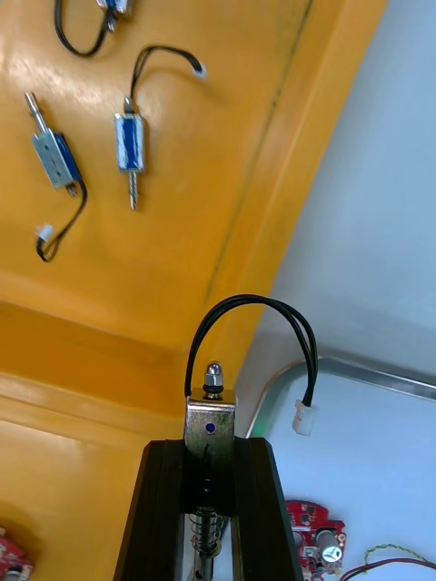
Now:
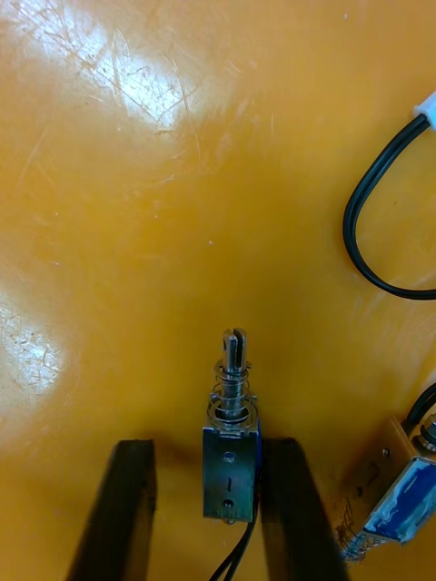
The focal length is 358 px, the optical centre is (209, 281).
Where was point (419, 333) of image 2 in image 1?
[117, 76]
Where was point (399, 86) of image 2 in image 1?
out of view
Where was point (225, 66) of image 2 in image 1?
out of view
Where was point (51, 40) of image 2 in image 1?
out of view
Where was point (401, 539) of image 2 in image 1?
[138, 167]
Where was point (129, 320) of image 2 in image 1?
out of view
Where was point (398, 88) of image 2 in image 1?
out of view
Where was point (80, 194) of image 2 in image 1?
out of view
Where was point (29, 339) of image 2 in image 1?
out of view
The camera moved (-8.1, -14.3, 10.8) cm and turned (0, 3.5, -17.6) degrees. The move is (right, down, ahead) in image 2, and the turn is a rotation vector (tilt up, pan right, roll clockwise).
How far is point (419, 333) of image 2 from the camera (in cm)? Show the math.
Match in image 1: (117, 76)
Lens distortion: small
Without the rotation = (117, 76) rotated by (0, -3.5, 17.6) degrees = (161, 52)
Parallax in y = 52 - 333 = -281 px
Pixels from centre = 52 - 281 = -229 px
Depth = (focal length × move down - pixels from centre × move ahead) / parallax = (358 × (-14.3) - (-229) × 10.8) / (-281) = (-5119.4 - (-2473.2)) / (-281) = -2646.2 / (-281) = 9.4 cm
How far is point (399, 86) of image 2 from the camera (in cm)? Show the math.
Match in image 1: out of view, so can't triangulate
Estimated depth ≈ 7.6 cm
